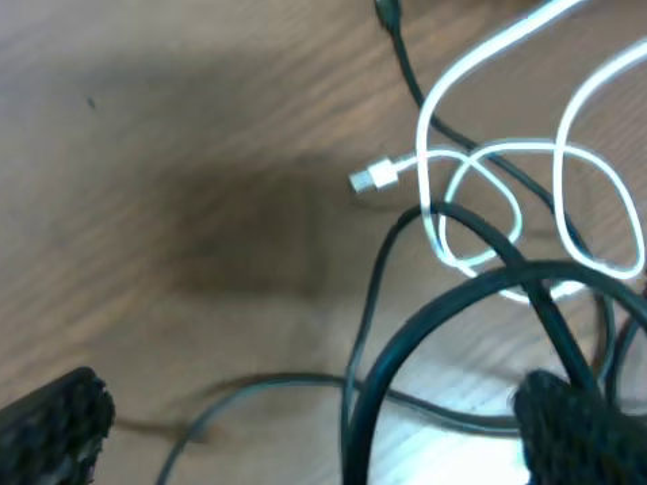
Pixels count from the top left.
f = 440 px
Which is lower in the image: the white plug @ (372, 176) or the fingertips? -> the fingertips
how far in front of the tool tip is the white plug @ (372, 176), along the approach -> roughly 182mm
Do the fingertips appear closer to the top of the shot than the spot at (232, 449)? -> yes
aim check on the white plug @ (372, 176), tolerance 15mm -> no
